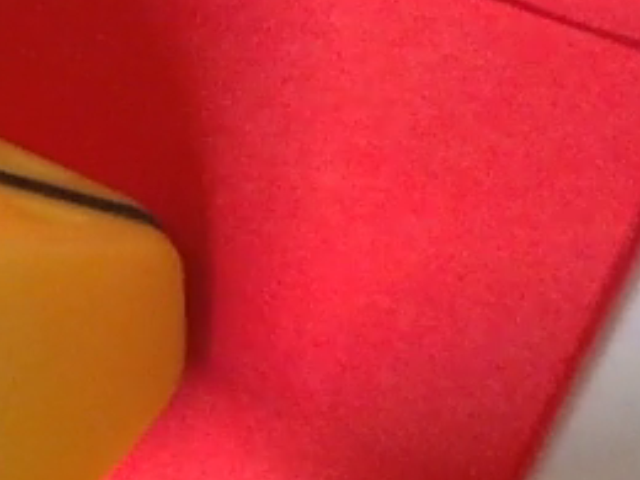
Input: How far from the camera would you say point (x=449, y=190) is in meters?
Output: Around 0.081 metres.
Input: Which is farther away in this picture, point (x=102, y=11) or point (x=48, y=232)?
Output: Point (x=102, y=11).
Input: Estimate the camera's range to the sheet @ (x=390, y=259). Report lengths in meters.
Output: Around 0.083 metres.
